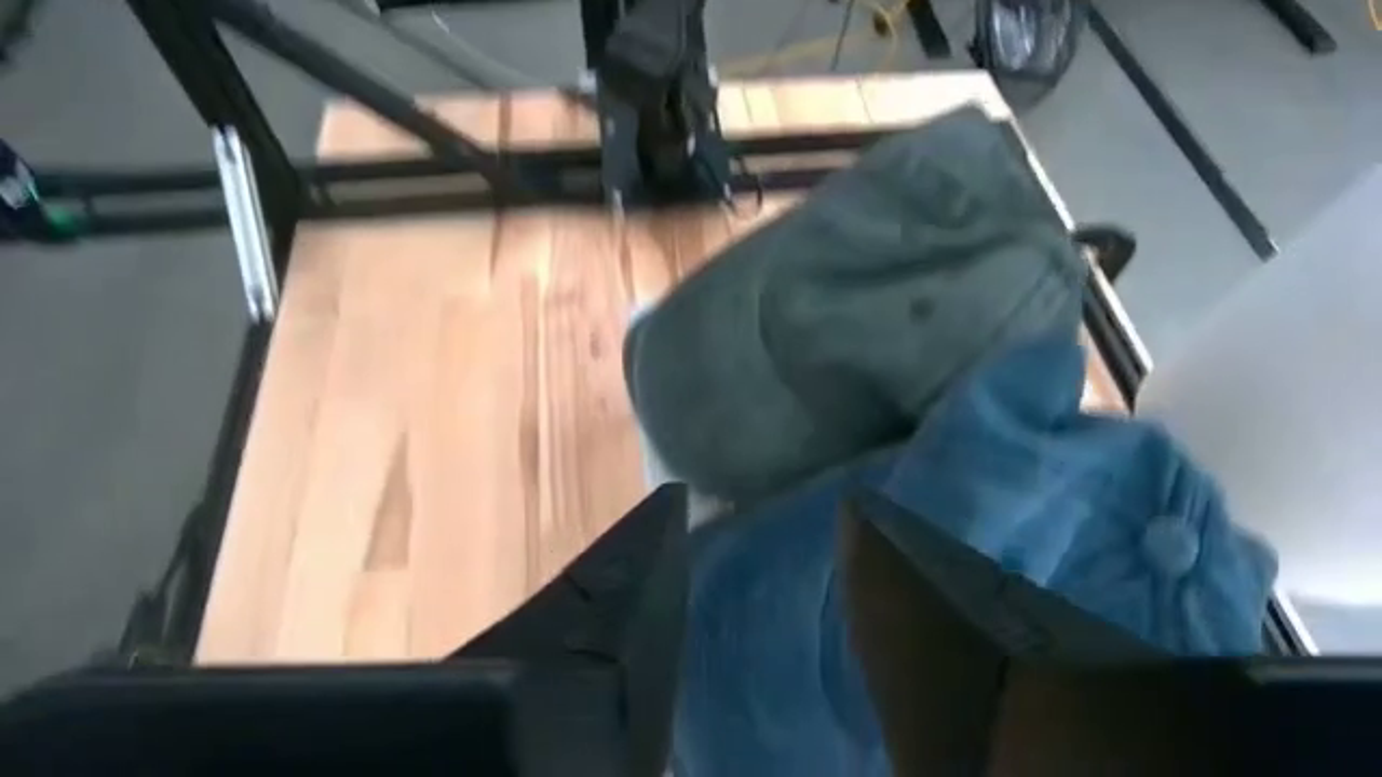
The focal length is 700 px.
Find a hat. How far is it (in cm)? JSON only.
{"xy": [793, 357], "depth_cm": 30.5}
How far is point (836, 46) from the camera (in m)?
2.289
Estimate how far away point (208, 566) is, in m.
0.490
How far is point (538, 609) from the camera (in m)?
0.066
